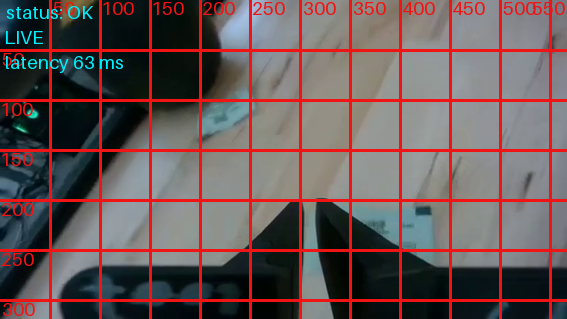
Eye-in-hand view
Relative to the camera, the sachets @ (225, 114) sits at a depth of 23 centimeters.
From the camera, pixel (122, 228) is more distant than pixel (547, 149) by 11 centimeters.
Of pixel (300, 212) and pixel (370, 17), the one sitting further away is pixel (370, 17).
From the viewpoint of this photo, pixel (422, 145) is 15 centimeters away.
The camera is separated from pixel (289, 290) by 4 centimeters.
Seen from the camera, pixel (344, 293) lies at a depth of 7 centimeters.
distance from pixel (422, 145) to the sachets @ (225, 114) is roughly 15 centimeters
